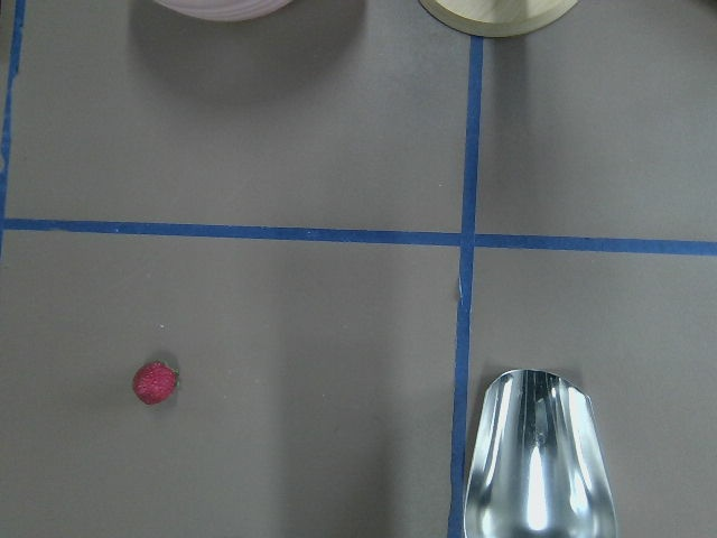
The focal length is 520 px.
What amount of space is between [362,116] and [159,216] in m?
0.185

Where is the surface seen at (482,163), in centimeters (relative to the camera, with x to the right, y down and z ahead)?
(9.3, -7.9, 39.4)

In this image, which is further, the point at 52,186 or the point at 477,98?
the point at 52,186

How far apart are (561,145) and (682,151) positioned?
0.277 ft

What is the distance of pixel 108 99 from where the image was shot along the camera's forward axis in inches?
17.33

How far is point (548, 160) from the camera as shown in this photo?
387 millimetres

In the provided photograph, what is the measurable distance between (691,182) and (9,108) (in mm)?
559

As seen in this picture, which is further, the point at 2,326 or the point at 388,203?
the point at 2,326

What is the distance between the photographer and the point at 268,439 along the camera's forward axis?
1.327ft

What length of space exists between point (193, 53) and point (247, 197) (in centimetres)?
13.2

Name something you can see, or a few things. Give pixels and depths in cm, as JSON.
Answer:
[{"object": "scoop", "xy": [538, 460], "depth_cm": 35.5}]

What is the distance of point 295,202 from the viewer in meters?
0.412

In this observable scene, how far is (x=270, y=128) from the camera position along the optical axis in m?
0.419

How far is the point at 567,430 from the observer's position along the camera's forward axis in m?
0.357

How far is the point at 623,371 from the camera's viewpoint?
372 mm

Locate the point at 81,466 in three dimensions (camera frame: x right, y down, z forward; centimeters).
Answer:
(-22.9, 16.4, 42.4)

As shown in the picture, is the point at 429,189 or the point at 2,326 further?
the point at 2,326

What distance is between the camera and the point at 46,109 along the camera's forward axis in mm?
448
